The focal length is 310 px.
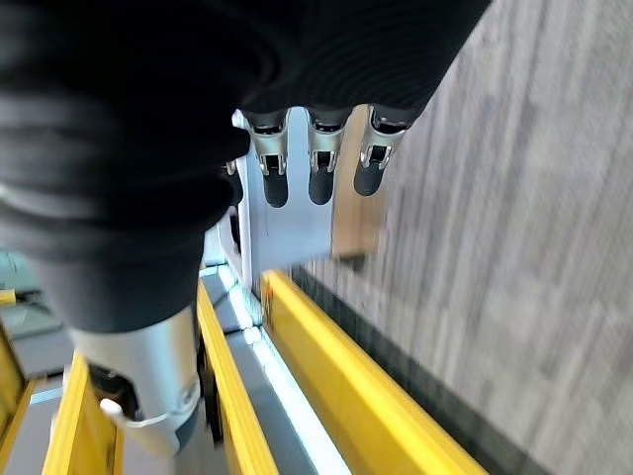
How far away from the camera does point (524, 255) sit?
0.568 m

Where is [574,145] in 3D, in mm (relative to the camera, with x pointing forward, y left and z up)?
(473, -416, 163)

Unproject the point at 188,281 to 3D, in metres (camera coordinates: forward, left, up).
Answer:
(0.065, 0.023, -0.006)

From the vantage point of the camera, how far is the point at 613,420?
482 millimetres

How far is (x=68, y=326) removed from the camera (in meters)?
0.060

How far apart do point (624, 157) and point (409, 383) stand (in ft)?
2.412

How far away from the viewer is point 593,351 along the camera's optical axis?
0.496 metres

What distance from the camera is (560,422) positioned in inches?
21.96

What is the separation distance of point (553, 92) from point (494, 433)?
26.97 inches

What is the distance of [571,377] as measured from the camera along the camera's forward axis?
532 mm

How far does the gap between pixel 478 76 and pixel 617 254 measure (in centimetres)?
38.2

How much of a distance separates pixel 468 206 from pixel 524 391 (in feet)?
1.250

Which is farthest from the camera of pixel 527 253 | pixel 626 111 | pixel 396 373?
pixel 396 373

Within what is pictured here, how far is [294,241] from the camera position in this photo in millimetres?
871

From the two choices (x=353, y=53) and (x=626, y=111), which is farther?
(x=626, y=111)

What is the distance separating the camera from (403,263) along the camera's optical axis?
86.1 cm

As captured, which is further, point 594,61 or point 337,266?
point 337,266

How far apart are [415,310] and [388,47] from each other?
2.840ft

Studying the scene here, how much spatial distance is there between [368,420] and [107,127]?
870 mm

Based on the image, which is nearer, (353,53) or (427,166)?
(353,53)

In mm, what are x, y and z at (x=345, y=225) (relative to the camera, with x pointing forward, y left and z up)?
(937, -134, 84)

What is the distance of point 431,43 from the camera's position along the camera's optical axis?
6.2 cm

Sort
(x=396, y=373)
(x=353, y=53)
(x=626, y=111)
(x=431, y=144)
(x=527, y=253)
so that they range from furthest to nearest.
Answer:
(x=396, y=373)
(x=431, y=144)
(x=527, y=253)
(x=626, y=111)
(x=353, y=53)
